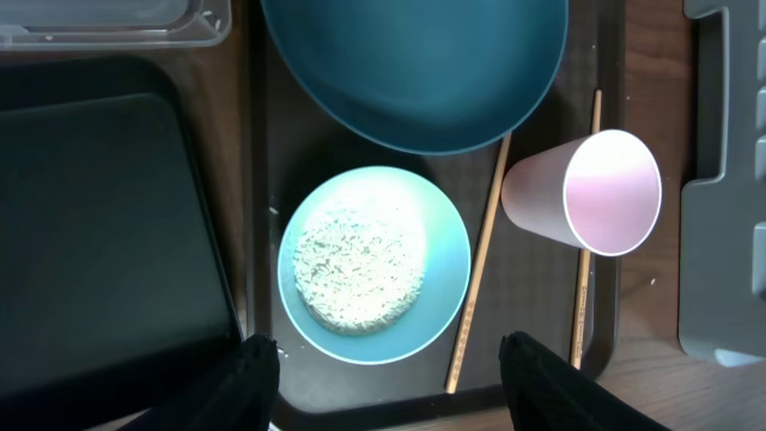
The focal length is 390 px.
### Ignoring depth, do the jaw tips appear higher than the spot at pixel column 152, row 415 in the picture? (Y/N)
Y

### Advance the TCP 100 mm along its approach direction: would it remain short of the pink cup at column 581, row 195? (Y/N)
Y

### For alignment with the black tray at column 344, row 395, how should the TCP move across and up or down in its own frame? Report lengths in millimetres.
Left: 30 mm, down: 166 mm

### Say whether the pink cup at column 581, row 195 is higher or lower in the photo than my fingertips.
Higher

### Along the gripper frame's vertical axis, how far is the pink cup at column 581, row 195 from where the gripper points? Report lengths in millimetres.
Down: 41 mm

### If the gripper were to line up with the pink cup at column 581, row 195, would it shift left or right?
Right

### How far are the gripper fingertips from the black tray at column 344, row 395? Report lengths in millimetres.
209 mm

